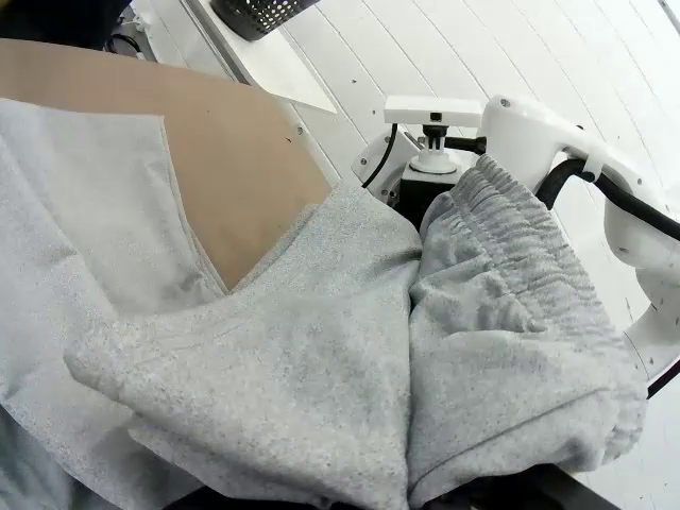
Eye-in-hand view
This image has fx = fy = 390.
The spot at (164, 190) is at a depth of 36 cm.
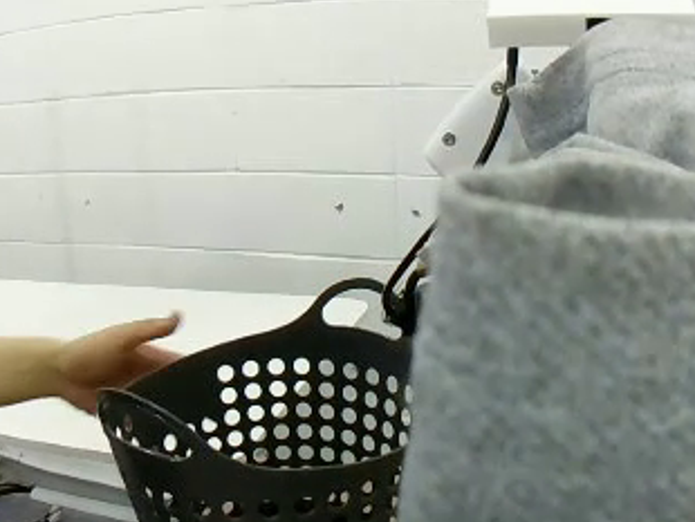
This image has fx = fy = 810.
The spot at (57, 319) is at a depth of 134 cm.
